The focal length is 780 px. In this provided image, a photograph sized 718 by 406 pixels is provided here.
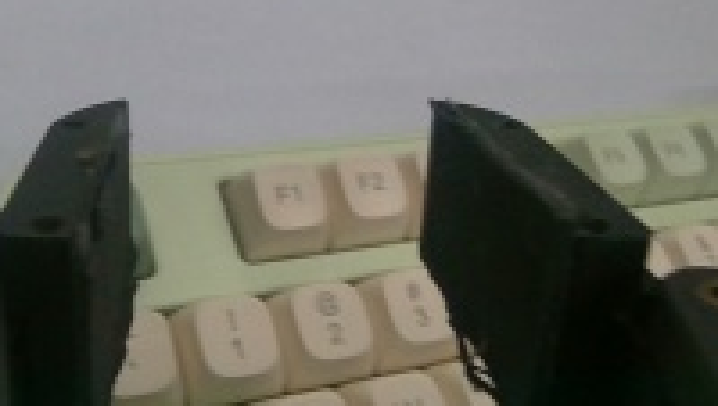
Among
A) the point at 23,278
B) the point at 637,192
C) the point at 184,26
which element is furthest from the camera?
the point at 184,26

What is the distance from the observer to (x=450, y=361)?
156mm

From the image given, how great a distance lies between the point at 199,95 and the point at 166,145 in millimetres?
22

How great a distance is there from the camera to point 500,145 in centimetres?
9.5

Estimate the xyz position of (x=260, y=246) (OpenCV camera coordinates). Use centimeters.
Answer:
(-2.0, 0.8, 15.4)

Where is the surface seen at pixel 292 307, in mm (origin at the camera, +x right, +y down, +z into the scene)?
(-13, 19, 144)

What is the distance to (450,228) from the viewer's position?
0.104 meters

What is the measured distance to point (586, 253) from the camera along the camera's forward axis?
7.9cm

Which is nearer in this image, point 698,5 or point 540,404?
point 540,404

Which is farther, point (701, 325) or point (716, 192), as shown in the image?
point (716, 192)

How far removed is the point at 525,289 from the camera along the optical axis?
3.39 inches

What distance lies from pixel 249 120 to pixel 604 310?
15.2 cm

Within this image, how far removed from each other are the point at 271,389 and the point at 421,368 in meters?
0.031

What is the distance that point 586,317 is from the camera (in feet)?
0.267

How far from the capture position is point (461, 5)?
0.950ft

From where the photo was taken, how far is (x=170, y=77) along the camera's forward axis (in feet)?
0.719

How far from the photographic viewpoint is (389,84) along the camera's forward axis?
0.250 meters

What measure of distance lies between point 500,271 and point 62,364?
1.91 inches

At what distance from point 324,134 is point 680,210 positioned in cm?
9.1

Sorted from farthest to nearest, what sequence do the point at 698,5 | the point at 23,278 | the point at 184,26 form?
the point at 698,5 > the point at 184,26 > the point at 23,278

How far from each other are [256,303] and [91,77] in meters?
0.103

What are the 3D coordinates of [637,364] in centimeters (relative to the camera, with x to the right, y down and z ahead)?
(2.6, 1.5, 8.2)

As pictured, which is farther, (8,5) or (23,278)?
(8,5)
